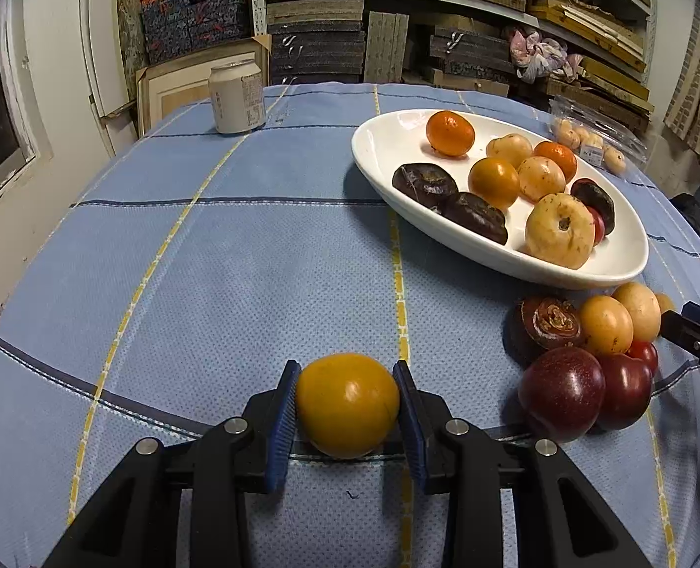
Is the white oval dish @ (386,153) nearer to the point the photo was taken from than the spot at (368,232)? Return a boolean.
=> False
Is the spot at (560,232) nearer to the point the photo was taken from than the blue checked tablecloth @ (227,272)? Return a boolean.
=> True
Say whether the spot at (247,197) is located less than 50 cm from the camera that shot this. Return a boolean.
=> True
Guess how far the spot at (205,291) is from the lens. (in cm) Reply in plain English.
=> The distance from the camera to the spot at (205,291) is 15.9 cm.
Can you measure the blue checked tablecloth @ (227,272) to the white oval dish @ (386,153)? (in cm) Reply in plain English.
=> distance from the blue checked tablecloth @ (227,272) to the white oval dish @ (386,153) is roughly 15.8 cm
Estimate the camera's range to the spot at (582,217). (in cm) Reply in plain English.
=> The spot at (582,217) has a depth from the camera of 13.1 cm.
